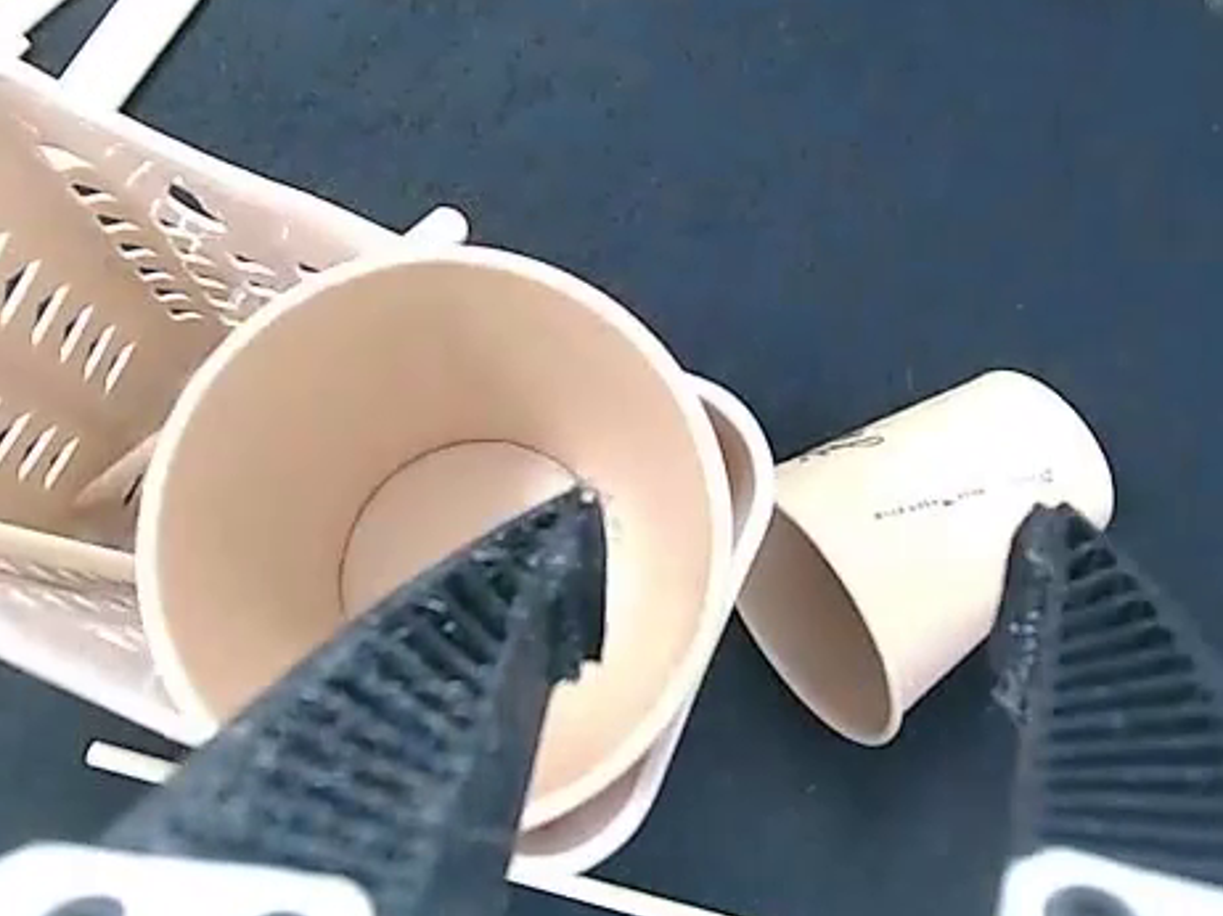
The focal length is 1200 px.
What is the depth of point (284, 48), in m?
0.348
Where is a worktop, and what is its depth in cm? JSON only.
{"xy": [959, 109], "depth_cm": 38.4}
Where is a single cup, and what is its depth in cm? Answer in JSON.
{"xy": [904, 544], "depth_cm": 27.7}
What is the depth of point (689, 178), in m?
0.364
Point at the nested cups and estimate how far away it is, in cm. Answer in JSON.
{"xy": [297, 424], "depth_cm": 18.8}
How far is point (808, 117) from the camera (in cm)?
37.4
